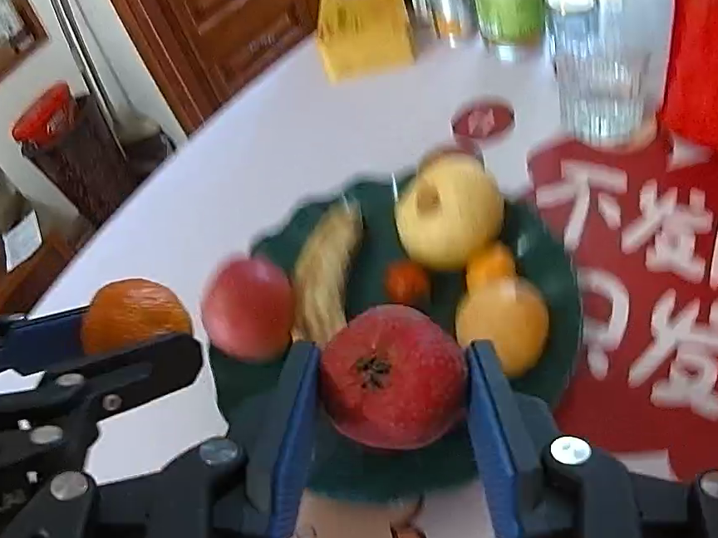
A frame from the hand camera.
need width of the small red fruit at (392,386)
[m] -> The physical width of the small red fruit at (392,386) comes out to 0.032 m.
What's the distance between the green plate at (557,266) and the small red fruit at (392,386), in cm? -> A string stretched from the green plate at (557,266) to the small red fruit at (392,386) would measure 23.0 cm.
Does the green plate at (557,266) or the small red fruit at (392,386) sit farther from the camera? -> Between the green plate at (557,266) and the small red fruit at (392,386), the object deeper in the scene is the green plate.
